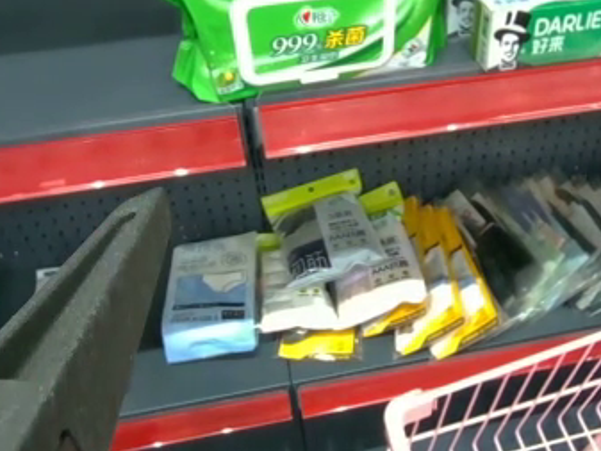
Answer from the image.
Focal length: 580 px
From the camera, how far is the spot at column 312, row 18?
Close to 41.2 centimeters.

What's the range from the camera to the spot at column 289, row 319?
It's 80.3 centimeters away.

How far off is the spot at column 439, row 177 from whoever took this picture?
It's roughly 95.6 centimeters from the lens.

How much extra depth does the spot at column 300, row 175 have over the spot at column 65, row 113?
45.9 centimeters farther.

